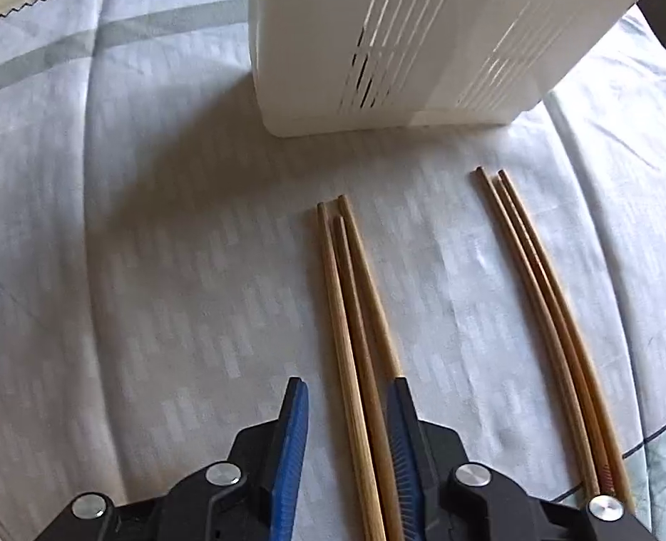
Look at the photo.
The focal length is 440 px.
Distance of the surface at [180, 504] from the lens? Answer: roughly 6.7 centimeters
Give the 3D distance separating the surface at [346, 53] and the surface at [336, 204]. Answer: roughly 6.6 centimeters
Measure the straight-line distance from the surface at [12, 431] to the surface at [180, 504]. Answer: roughly 12.7 centimeters
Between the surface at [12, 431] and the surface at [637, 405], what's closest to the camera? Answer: the surface at [12, 431]
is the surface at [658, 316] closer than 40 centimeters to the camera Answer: yes
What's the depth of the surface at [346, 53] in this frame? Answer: roughly 13.7 centimeters
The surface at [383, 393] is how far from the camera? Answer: roughly 16.5 centimeters
